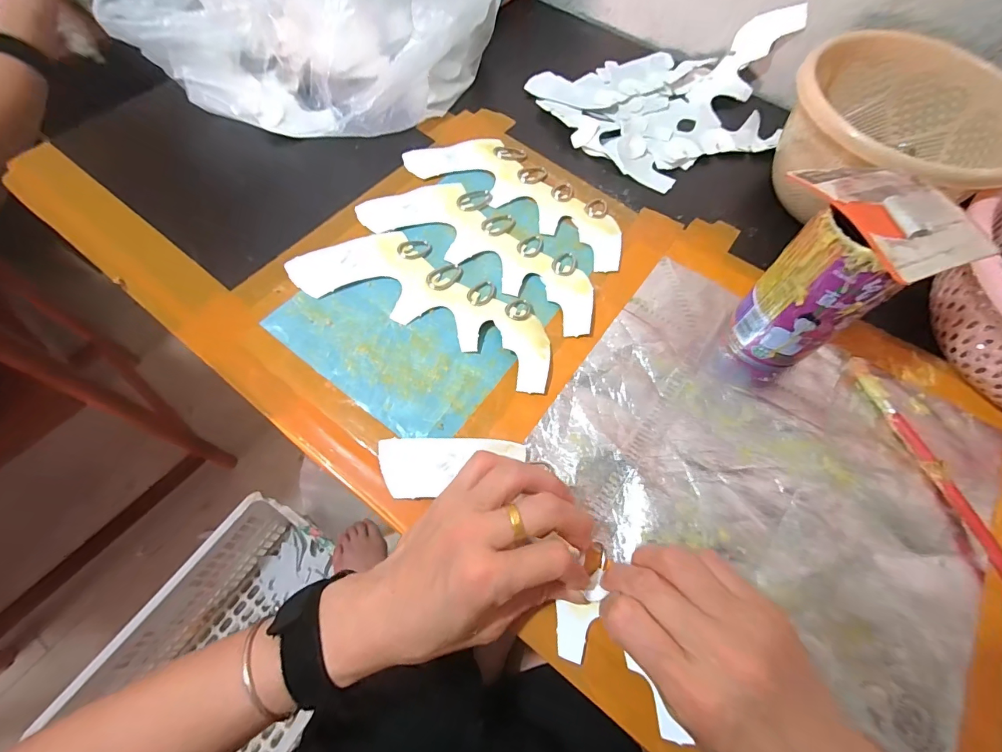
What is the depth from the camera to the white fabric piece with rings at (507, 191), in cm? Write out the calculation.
Edge pixels: (406, 153), (619, 266)
Physical span across the line of sight: about 23.0 cm
Span in the image = sqrt((619 - 406)^2 + (266 - 153)^2) = 241 px
Focal length: about 440 px
Depth = focal length * physical span / span in the image = 440 * 23.0 / 241 = 42.0 cm
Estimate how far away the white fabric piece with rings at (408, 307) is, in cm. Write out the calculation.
Edge pixels: (287, 262), (547, 380)
Physical span across the line of sight: about 23.2 cm
Span in the image = sqrt((547 - 287)^2 + (380 - 262)^2) = 286 px
Depth = focal length * physical span / span in the image = 440 * 23.2 / 286 = 35.7 cm
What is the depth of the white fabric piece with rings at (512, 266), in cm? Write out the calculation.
Edge pixels: (359, 204), (590, 330)
Physical span across the line of sight: about 23.0 cm
Span in the image = sqrt((590 - 359)^2 + (330 - 204)^2) = 263 px
Depth = focal length * physical span / span in the image = 440 * 23.0 / 263 = 38.5 cm
